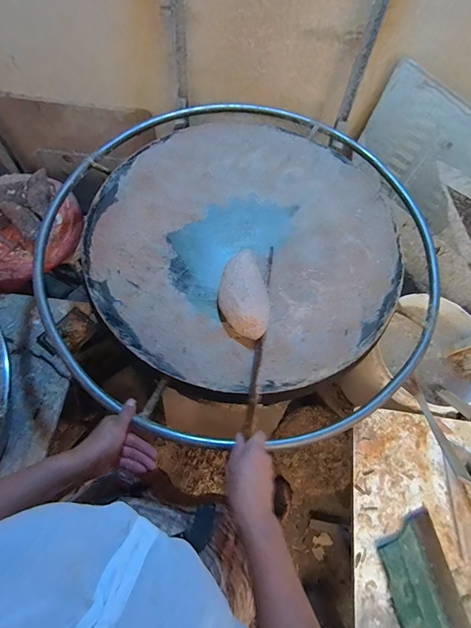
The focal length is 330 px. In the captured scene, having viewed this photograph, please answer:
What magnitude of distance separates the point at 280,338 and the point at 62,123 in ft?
3.43

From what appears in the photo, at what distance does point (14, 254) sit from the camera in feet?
2.67

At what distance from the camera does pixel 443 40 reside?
2.578ft

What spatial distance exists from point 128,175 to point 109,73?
1.522ft

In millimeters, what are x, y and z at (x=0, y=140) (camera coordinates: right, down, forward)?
(-775, -574, 1103)

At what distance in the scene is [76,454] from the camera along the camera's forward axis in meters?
0.45

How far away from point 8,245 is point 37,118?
0.53 metres

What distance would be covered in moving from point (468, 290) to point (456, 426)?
0.41 m

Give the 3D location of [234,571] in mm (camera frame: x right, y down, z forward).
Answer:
(-1, 408, 528)

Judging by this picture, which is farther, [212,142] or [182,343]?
[212,142]

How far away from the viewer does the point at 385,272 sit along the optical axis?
664mm

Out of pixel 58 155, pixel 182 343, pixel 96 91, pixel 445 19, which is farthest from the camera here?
pixel 58 155

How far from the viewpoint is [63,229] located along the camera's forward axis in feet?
2.82

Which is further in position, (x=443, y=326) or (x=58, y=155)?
(x=58, y=155)

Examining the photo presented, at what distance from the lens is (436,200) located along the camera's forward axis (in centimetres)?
90.6

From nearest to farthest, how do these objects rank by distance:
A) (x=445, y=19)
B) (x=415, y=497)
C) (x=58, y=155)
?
(x=415, y=497) < (x=445, y=19) < (x=58, y=155)

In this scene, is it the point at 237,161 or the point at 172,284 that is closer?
the point at 172,284

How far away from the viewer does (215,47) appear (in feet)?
2.78

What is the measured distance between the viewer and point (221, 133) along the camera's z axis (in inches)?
30.73

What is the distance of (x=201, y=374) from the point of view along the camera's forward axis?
56.7cm

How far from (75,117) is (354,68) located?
0.84 metres

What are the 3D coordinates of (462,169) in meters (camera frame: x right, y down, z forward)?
(0.559, -0.355, 0.822)

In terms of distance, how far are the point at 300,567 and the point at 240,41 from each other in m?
1.63
